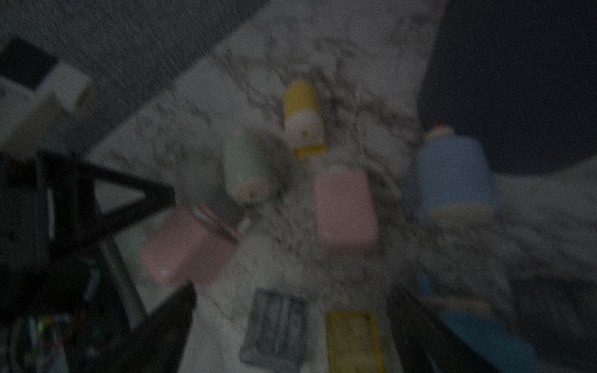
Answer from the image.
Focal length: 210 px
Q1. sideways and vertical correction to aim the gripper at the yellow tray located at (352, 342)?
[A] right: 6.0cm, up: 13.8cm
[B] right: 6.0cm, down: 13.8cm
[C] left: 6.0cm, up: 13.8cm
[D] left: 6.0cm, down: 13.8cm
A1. B

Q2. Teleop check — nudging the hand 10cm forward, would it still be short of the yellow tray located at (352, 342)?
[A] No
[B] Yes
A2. A

